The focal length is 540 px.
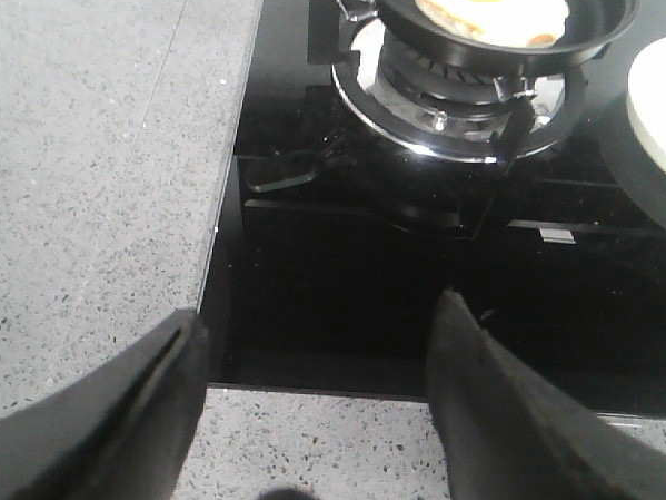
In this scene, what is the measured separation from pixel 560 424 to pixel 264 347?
7.94 inches

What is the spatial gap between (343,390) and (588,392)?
11.7cm

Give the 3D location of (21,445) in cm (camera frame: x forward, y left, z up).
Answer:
(6.6, 3.7, -2.3)

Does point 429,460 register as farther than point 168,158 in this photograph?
No

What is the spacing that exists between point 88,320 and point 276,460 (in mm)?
115

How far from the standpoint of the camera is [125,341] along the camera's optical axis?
265mm

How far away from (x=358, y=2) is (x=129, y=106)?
0.162 metres

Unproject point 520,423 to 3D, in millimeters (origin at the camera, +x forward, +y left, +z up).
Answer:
(83, -28, -26)

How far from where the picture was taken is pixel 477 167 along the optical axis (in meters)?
0.340

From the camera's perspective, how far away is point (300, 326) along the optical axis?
0.897ft

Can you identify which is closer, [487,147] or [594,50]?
[594,50]

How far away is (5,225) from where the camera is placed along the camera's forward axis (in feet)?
0.975

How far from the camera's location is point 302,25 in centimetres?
41.8

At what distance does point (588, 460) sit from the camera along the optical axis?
0.069 metres

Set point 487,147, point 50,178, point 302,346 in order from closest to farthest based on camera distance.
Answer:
point 302,346, point 50,178, point 487,147

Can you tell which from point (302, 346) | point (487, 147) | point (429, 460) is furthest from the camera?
point (487, 147)

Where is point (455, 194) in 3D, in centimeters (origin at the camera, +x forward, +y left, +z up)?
(32.9, -7.4, 3.4)

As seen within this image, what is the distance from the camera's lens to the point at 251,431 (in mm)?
245

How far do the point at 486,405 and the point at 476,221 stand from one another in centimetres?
23.6

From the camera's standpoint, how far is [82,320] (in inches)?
10.61

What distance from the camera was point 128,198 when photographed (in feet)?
1.027

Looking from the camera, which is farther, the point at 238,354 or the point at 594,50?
the point at 594,50

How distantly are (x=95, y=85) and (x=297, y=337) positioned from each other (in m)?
0.230
